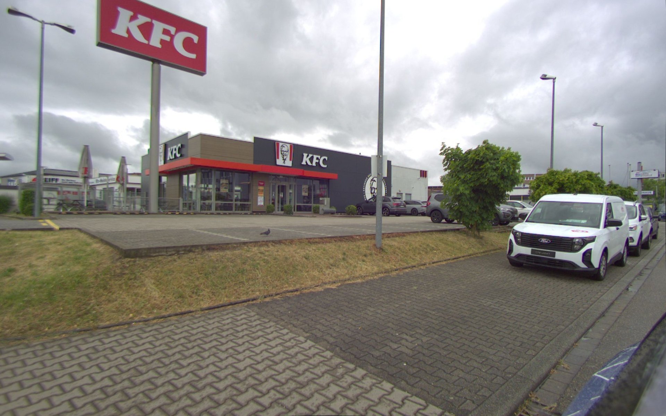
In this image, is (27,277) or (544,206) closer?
(27,277)

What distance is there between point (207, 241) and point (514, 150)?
9089 mm

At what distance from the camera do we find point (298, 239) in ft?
23.7

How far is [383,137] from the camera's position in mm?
8092

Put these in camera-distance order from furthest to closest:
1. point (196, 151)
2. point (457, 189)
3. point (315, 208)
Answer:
point (315, 208), point (196, 151), point (457, 189)

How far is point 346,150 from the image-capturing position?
32757mm

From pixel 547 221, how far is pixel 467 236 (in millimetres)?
3286

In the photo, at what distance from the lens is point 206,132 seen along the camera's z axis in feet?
77.2

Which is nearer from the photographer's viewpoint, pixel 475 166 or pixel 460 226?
pixel 475 166

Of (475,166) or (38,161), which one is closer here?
(475,166)

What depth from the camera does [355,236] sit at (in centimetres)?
836

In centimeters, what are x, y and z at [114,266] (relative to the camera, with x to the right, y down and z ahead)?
(-303, 85, 488)

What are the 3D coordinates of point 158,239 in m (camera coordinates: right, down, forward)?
(-3.54, 0.71, 7.16)

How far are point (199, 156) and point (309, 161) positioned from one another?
9453 mm

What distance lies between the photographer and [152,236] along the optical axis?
7.62 meters

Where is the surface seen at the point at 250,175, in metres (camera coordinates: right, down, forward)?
(-5.95, -2.06, 26.27)

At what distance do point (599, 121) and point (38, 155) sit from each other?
3532 centimetres

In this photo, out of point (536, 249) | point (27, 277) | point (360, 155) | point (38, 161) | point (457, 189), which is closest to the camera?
point (27, 277)

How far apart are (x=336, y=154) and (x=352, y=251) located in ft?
81.5

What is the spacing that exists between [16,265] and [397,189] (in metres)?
35.6

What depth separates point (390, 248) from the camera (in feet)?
26.9

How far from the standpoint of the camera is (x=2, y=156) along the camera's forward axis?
5.24m

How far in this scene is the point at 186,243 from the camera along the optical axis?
637 centimetres
